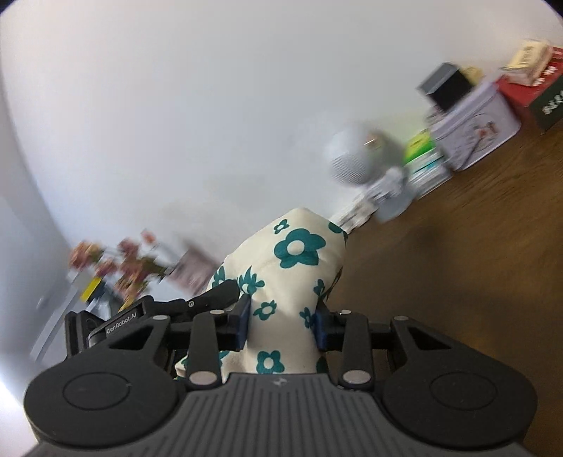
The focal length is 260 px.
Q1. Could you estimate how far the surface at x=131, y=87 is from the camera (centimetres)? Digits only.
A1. 43.3

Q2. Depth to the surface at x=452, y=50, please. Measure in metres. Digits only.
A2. 0.200

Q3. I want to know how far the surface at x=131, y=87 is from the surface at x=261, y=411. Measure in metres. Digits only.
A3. 0.629

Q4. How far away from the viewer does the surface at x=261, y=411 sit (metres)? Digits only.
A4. 0.045

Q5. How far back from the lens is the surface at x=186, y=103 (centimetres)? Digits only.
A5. 42.4

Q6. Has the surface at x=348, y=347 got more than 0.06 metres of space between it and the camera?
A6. Yes

